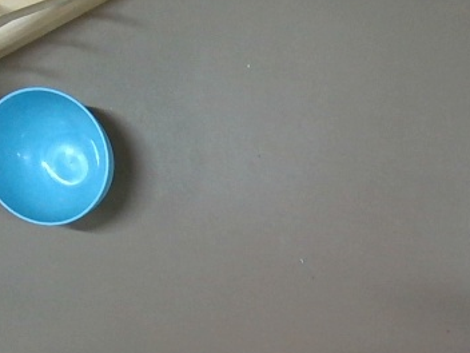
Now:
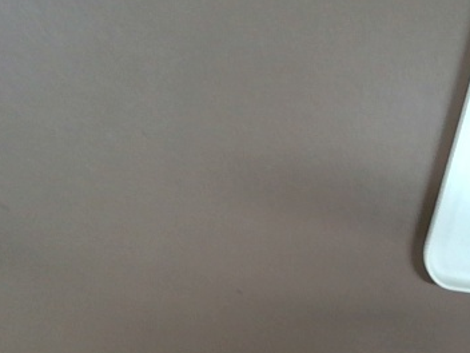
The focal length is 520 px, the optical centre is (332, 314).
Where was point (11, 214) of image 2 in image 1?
[318, 281]
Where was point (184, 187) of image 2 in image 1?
[417, 263]
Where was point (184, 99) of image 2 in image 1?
[420, 210]
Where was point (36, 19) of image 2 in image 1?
[344, 175]
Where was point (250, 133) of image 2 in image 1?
[459, 227]
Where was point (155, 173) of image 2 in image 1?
[400, 254]
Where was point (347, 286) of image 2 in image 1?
out of view
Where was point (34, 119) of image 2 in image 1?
[336, 227]
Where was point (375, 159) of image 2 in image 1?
out of view
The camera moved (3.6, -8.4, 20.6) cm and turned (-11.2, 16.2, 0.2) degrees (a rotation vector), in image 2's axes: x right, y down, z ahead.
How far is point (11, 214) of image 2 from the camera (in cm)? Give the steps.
Match in image 1: (318, 281)
Lens distortion: small
Without the rotation = (318, 281) rotated by (11.2, -16.2, -0.2) degrees = (162, 172)
Parallax in x = 162 - 11 = 151 px
Pixels from centre = 162 - 332 = -170 px
Depth = (focal length * move right - pixels from centre * move ahead) / parallax = (520 * 3.6 - (-170) * 20.6) / 151 = (1872 - (-3502)) / 151 = 5374 / 151 = 35.6 cm
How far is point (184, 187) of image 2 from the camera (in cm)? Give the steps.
Match in image 1: (417, 263)
Lens distortion: small
Without the rotation = (417, 263) rotated by (11.2, -16.2, -0.2) degrees = (268, 157)
Parallax in x = 268 - 184 = 84 px
Pixels from centre = 268 - 332 = -64 px
Depth = (focal length * move right - pixels from centre * move ahead) / parallax = (520 * 3.6 - (-64) * 20.6) / 84 = (1872 - (-1318.4)) / 84 = 3190.4 / 84 = 38.0 cm
